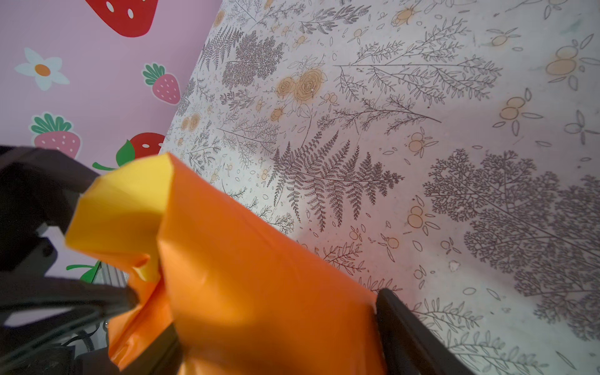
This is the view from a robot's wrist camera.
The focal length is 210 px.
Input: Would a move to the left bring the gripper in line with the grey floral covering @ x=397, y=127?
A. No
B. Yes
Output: A. No
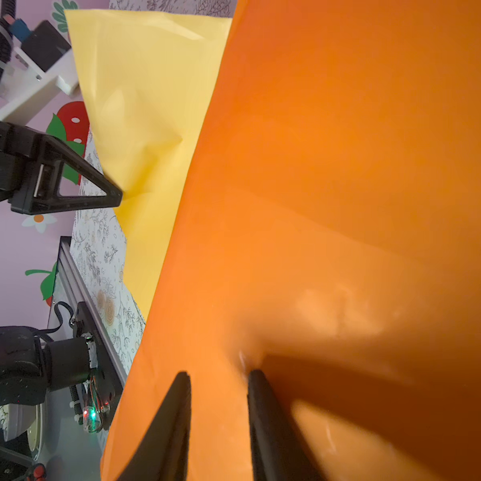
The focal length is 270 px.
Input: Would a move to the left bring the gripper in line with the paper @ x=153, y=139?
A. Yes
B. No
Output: A. Yes
